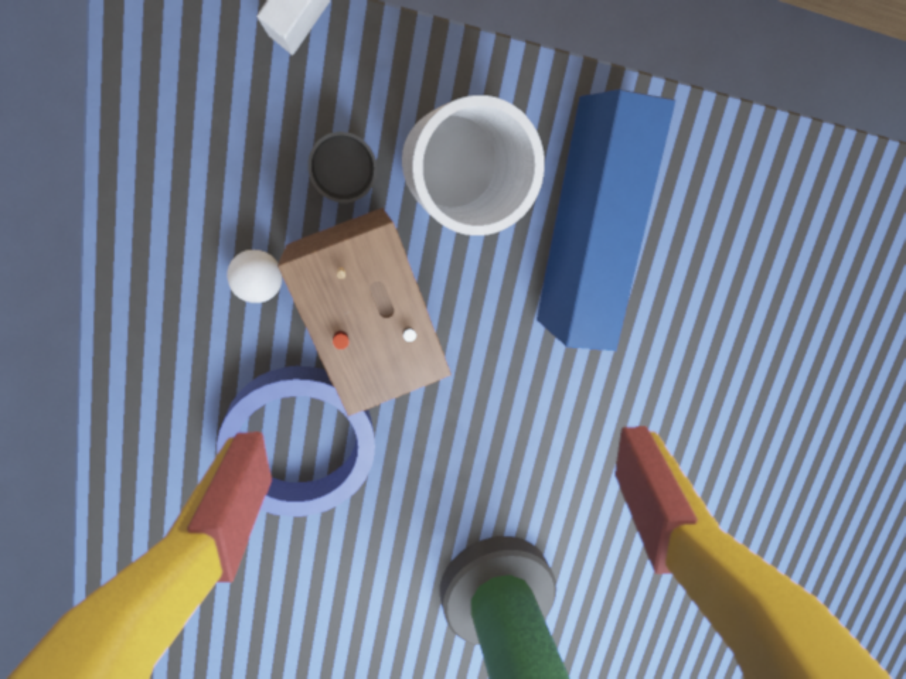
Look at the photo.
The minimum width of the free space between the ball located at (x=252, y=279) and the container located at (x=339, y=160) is 4.8 centimeters.
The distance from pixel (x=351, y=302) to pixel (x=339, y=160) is 9.2 centimeters.
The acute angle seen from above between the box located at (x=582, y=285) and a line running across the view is 82 deg.
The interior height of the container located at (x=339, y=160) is 2.1 centimeters.
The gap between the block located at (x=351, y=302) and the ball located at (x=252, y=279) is 0.7 centimeters.
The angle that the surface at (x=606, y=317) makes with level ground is 0 deg.
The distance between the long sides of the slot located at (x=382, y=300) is 0.8 centimeters.
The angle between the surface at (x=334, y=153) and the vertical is 90 deg.
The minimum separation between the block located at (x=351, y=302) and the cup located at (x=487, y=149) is 1.7 centimeters.
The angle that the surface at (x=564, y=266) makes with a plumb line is 0 deg.
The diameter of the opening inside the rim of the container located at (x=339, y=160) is 3.4 centimeters.
